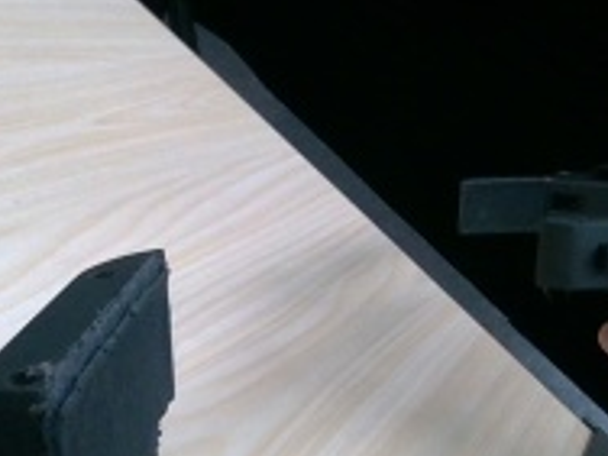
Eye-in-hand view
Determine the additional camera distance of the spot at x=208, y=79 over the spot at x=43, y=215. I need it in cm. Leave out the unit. 16.5
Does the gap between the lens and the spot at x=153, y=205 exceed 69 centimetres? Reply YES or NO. NO
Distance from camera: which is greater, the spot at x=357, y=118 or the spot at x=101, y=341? spot at x=357, y=118
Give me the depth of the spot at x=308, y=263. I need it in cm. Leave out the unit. 41.7
